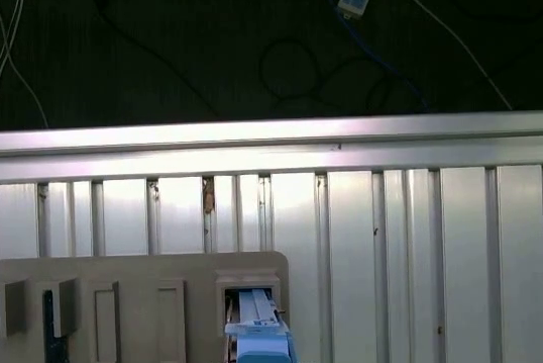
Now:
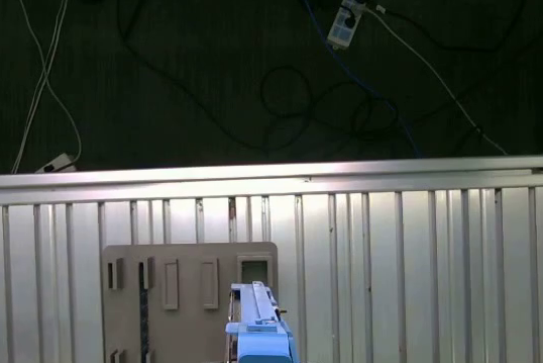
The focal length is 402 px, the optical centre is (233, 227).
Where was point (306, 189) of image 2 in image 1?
[334, 162]
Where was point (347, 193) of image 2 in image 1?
[404, 170]
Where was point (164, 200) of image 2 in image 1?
[93, 182]
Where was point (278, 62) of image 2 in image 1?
[279, 34]
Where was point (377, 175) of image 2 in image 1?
[452, 139]
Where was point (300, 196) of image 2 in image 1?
[323, 175]
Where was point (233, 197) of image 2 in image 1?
[210, 176]
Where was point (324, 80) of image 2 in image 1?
[333, 55]
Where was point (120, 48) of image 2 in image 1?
[94, 18]
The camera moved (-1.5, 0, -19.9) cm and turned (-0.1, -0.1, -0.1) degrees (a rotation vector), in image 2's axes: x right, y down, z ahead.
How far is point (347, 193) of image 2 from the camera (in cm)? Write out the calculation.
Match in image 1: (404, 170)
Lens distortion: small
Without the rotation = (404, 170) rotated by (0.1, 0.1, 0.1) degrees = (405, 170)
Disparity in x = 405 - 347 = 58 px
Pixels from centre = 405 - 233 = 172 px
Depth = (focal length · move right - pixels from centre · move ahead) / disparity = (402 · (-1.5) - 172 · (-19.9)) / 58 = (-603 - (-3422.8)) / 58 = 2819.8 / 58 = 48.6 cm
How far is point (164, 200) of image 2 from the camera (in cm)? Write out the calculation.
Match in image 1: (93, 182)
Lens distortion: small
Without the rotation = (93, 182) rotated by (0.1, 0.1, 0.1) degrees = (94, 181)
Disparity in x = 94 - 164 = -70 px
Pixels from centre = 94 - 233 = -139 px
Depth = (focal length · move right - pixels from centre · move ahead) / disparity = (402 · (-1.5) - (-139) · (-19.9)) / (-70) = (-603 - 2766.1) / (-70) = -3369.1 / (-70) = 48.1 cm
